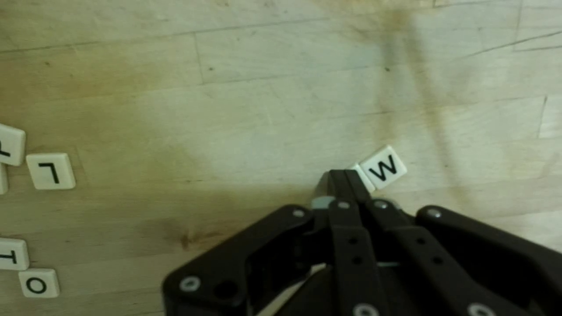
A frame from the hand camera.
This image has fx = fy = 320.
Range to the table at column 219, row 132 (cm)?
16.3 cm

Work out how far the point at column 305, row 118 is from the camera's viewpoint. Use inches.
6.4 in

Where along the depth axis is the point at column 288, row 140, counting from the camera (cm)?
16.6 cm

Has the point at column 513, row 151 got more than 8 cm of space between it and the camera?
Yes

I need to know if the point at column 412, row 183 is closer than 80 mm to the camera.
No

